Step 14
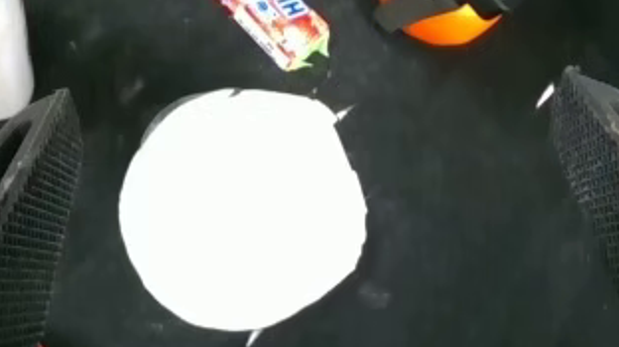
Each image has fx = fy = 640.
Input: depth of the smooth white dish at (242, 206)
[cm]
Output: about 26.9 cm
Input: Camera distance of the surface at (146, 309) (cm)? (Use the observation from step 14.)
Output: about 27.3 cm
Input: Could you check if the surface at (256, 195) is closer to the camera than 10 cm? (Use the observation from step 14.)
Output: no
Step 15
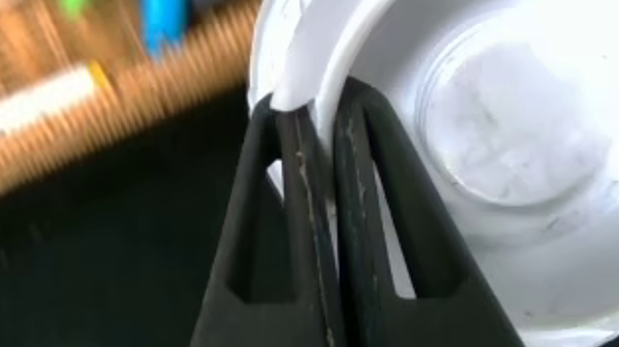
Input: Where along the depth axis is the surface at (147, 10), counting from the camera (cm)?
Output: about 23.2 cm
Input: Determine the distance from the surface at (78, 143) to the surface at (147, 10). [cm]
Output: about 6.5 cm
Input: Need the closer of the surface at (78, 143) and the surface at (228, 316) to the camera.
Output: the surface at (228, 316)
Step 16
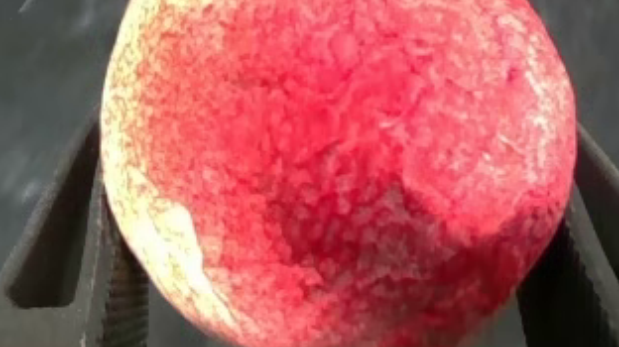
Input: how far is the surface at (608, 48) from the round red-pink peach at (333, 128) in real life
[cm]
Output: about 20.6 cm
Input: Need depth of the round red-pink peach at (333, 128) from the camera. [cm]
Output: about 6.0 cm
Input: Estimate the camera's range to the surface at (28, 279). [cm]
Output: about 7.2 cm
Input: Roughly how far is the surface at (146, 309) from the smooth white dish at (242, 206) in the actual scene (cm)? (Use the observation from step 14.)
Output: about 6.1 cm
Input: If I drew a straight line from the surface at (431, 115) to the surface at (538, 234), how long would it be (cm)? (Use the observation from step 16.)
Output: about 2.1 cm
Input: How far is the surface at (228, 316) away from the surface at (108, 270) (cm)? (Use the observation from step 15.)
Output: about 20.3 cm
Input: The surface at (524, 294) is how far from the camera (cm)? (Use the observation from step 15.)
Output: about 13.5 cm
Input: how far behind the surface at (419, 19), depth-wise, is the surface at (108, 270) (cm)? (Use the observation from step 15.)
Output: about 13.9 cm
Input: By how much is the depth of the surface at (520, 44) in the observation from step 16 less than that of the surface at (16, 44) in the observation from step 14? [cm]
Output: 15.2 cm
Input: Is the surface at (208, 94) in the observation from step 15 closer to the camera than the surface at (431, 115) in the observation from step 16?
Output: no
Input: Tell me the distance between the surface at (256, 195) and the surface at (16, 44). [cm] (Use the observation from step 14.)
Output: about 11.1 cm
